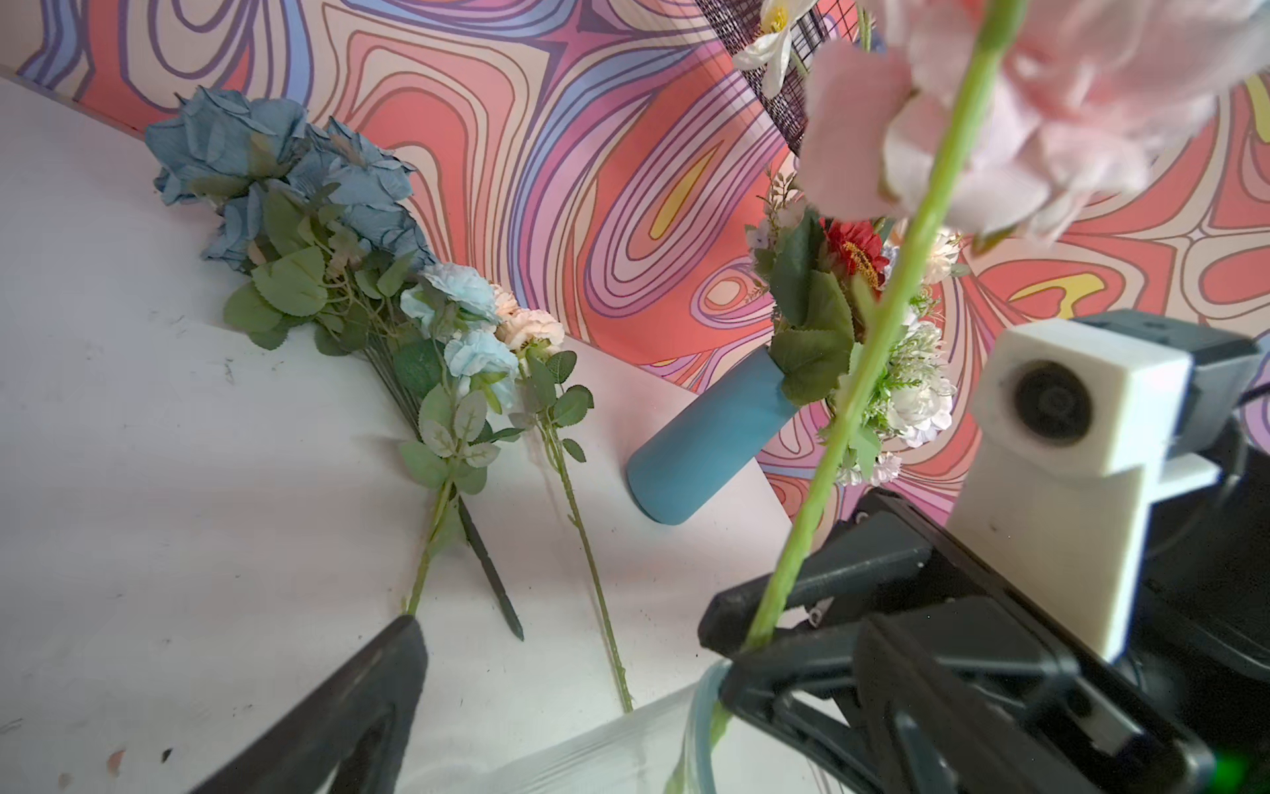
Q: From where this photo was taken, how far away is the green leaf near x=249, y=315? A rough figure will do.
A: 11 inches
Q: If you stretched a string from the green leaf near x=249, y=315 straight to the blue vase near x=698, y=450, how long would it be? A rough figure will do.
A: 15 inches
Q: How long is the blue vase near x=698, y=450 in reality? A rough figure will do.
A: 8 inches
